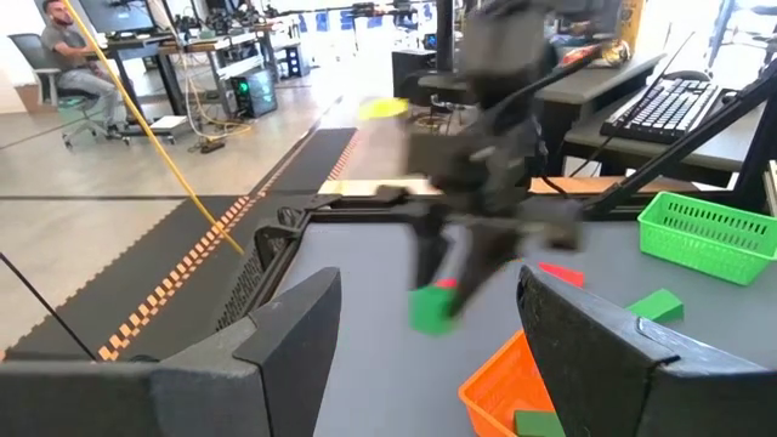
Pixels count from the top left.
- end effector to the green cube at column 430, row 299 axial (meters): 0.191
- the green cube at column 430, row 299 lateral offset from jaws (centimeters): right 2.1
